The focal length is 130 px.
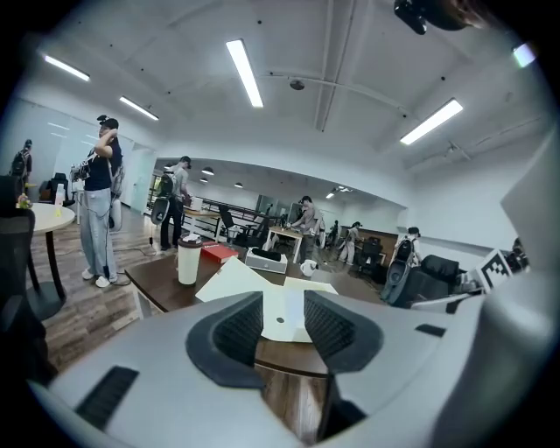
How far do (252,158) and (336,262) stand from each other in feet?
12.76

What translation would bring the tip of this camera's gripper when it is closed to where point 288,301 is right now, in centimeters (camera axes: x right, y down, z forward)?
(1.8, 26.6, 39.7)

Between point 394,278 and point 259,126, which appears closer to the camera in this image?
point 394,278

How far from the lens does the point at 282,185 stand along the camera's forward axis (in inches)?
194.53

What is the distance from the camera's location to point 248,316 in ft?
0.25

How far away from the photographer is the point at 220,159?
316.8cm

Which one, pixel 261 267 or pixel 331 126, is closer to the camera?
pixel 261 267

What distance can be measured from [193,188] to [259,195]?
320.4cm

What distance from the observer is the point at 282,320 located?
0.39 m

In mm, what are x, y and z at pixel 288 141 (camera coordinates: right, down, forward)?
(151, -2062, 2905)

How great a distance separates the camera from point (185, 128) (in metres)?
3.19

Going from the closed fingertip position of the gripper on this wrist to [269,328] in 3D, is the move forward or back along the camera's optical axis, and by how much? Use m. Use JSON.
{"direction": "forward", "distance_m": 0.224}

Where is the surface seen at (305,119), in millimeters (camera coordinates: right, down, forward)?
(578, -2595, 2687)

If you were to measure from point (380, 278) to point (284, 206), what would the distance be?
12.755ft

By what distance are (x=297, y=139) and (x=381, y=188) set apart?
236.2 centimetres

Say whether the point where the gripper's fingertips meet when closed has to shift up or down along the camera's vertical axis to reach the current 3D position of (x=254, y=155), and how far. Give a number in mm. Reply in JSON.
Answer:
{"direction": "up", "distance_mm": 1822}

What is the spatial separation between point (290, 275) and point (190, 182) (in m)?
6.65

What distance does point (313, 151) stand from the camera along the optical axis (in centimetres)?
285.5

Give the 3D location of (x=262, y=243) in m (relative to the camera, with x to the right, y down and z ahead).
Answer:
(-0.472, 0.452, 3.204)

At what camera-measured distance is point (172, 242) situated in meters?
2.10

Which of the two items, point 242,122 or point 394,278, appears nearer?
point 394,278

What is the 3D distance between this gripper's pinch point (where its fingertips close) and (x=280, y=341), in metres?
0.34

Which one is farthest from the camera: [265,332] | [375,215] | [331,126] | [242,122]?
[375,215]

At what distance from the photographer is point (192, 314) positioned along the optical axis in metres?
0.06

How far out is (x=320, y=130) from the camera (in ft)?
9.09

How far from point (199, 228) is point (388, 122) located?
5192 millimetres

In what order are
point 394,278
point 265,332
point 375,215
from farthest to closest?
point 375,215 > point 394,278 > point 265,332
